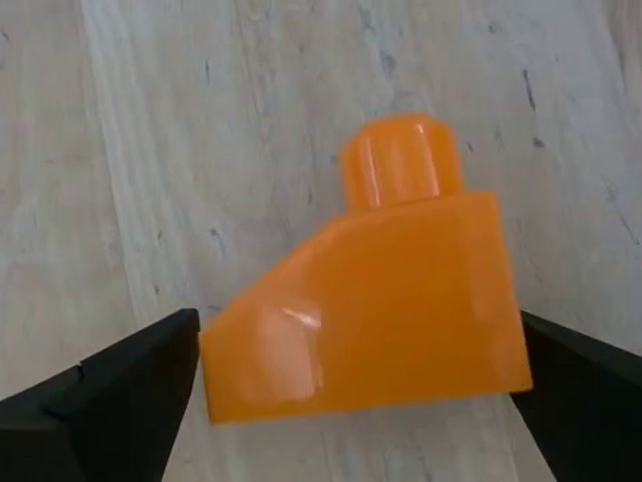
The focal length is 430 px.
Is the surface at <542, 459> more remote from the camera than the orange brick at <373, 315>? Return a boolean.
True
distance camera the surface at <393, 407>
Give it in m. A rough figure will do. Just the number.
0.11
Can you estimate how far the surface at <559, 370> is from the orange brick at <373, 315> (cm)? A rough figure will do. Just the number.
4
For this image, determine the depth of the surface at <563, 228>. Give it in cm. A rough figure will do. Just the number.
11
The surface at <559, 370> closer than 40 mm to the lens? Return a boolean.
False
